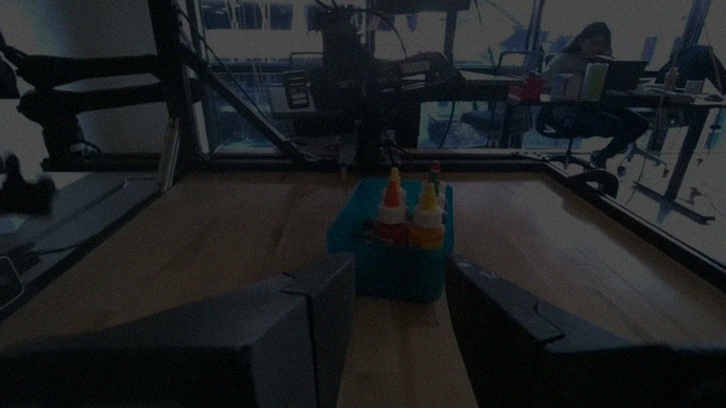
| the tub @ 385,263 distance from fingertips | 9.7 inches |
